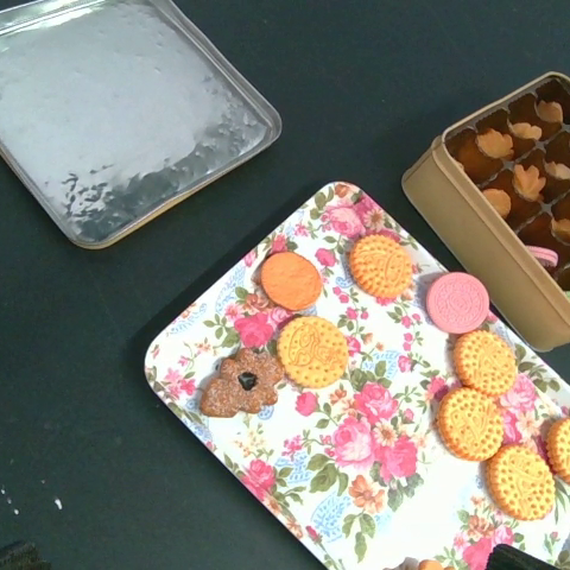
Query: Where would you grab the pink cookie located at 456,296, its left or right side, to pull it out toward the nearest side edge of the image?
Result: right
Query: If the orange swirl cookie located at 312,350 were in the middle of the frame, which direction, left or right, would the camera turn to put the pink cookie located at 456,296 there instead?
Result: right
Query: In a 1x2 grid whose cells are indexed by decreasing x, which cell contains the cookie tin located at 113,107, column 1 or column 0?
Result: column 1
